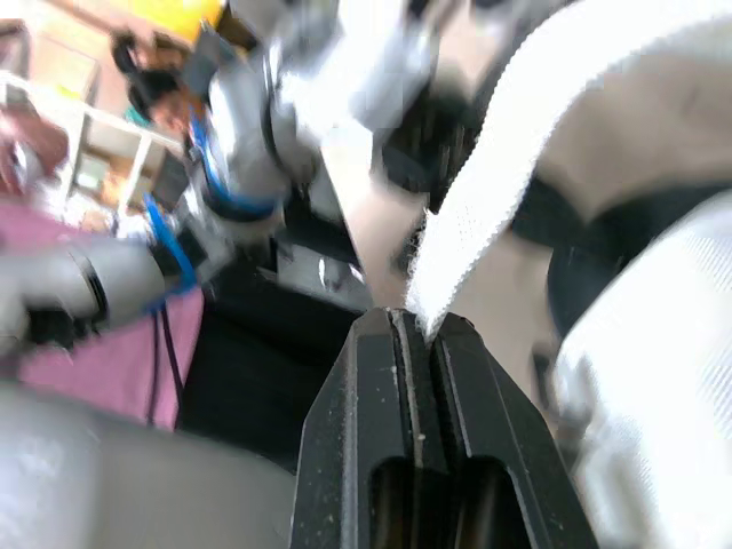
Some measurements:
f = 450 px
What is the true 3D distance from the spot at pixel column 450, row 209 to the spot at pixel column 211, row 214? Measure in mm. Estimated: 258 mm.
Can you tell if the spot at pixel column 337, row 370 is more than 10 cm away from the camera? No
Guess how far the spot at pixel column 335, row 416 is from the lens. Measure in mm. Somewhere near 61 mm.
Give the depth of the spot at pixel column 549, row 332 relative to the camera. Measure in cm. Roughly 21.8 cm.
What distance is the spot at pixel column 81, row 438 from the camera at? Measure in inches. 7.7 in, roughly.
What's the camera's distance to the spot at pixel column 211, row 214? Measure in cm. That's 30.3 cm.
